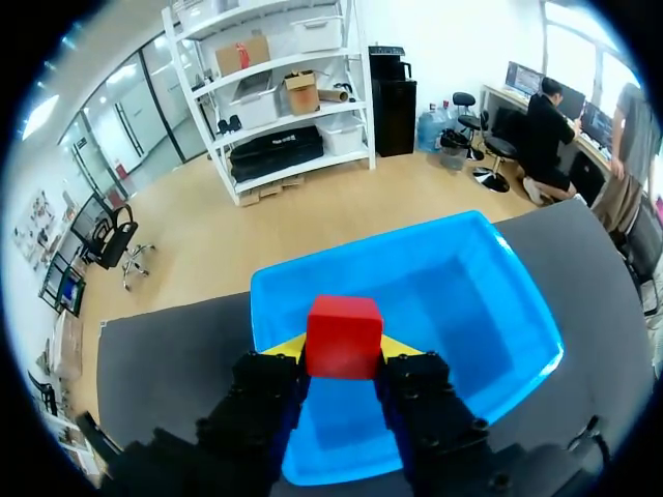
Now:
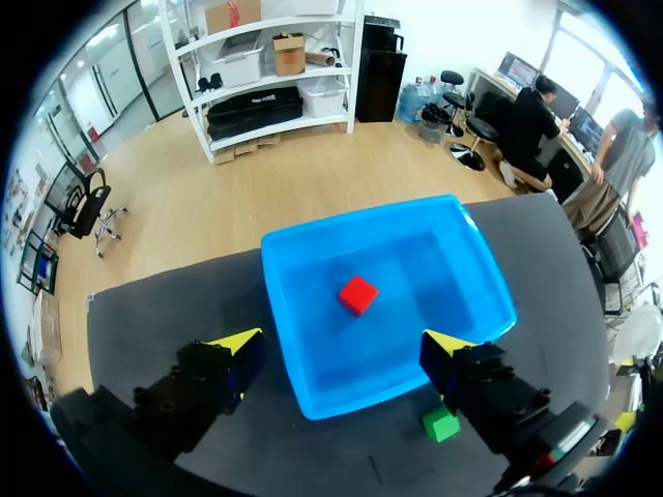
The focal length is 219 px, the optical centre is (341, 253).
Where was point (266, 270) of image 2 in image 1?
[254, 310]
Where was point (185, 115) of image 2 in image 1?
[209, 157]
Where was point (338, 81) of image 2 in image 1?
[354, 116]
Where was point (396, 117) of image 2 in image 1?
[416, 148]
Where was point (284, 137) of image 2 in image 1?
[308, 177]
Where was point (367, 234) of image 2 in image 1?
[377, 267]
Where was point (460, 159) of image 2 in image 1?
[484, 183]
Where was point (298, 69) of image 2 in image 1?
[314, 107]
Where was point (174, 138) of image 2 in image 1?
[201, 180]
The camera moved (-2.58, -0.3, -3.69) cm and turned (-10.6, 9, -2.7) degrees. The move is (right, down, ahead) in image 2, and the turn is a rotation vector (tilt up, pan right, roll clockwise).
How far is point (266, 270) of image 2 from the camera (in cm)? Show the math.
Same point in image 1: (254, 310)
Lens distortion: too large to triangulate
Estimated depth ≈ 17.8 cm
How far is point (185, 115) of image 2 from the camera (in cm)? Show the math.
Same point in image 1: (209, 157)
Lens distortion: too large to triangulate
Estimated depth ≈ 176.2 cm
